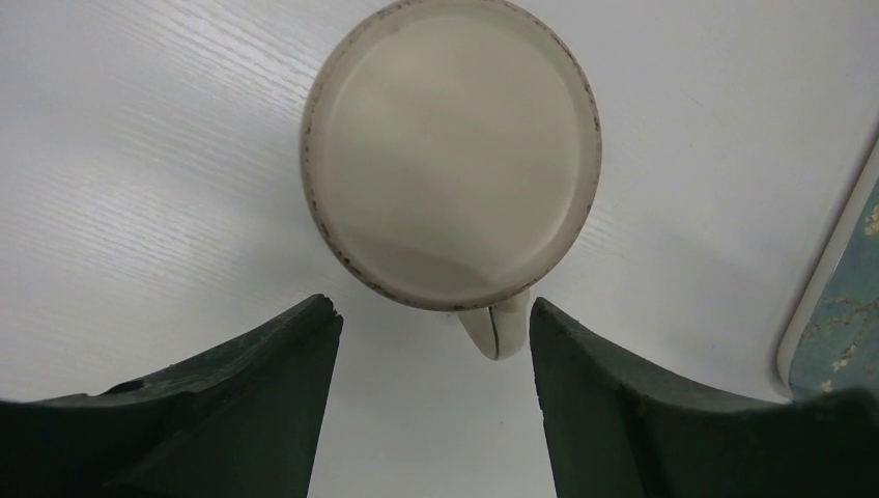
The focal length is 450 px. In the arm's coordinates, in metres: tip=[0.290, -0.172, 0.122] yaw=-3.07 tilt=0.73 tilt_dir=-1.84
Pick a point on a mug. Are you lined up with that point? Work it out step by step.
Mug: at (450, 140)
Spot straight below the gripper: (429, 301)
Offset right in the image ≈ 0.007 m
Offset up in the image ≈ 0.053 m
Image right, in the arm's axes = (cos(yaw), sin(yaw)) = (cos(-3.07), sin(-3.07)) = (-0.997, -0.072)
Image up, in the arm's axes = (-sin(yaw), cos(yaw)) = (0.072, -0.997)
Move = offset right × image right + offset up × image up = 0.007 × (-0.997, -0.072) + 0.053 × (0.072, -0.997) = (-0.003, -0.053) m
Goal = tip + move = (0.290, -0.172) + (-0.003, -0.053) = (0.287, -0.225) m
Distance to move = √((-0.003)² + (-0.053)²) = 0.053 m
Lined up (within 0.02 m)? 0.053 ≥ 0.02, so no
